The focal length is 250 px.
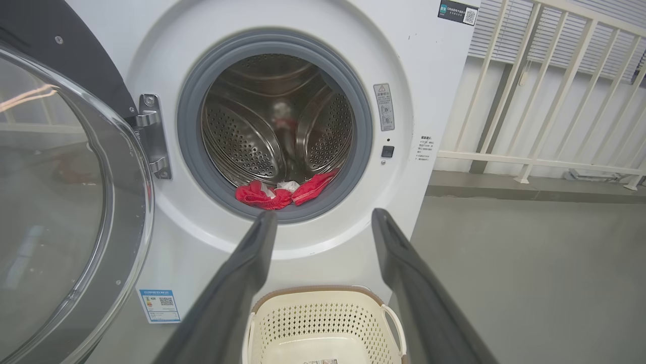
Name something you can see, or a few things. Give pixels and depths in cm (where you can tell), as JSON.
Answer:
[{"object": "grey rubber ring", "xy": [294, 214]}, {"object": "machine", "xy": [323, 260], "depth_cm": 55.6}, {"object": "drum", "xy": [286, 128], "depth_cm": 79.4}, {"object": "door hinge", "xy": [151, 136], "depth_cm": 39.9}]

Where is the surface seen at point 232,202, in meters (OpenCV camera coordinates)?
(-0.181, 0.013, 0.486)

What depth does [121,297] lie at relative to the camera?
28.1cm

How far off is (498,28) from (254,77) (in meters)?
1.37

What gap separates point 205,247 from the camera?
1.630ft

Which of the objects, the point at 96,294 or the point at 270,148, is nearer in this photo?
the point at 96,294

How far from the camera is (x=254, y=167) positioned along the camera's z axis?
84.0 cm

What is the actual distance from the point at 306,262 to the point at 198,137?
0.34 meters

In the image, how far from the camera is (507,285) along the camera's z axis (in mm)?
868

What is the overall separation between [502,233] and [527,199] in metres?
0.65

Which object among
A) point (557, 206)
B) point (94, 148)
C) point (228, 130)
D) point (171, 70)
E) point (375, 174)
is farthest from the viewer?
point (557, 206)

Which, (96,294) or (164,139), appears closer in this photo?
(96,294)

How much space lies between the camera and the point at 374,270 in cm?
59.4

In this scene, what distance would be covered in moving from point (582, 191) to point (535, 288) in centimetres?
131.3

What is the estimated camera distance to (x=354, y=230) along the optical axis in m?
0.54

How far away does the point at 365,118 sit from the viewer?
444mm

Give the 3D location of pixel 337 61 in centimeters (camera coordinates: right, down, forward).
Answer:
(2.1, -21.8, 39.3)

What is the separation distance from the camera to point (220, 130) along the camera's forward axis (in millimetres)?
781
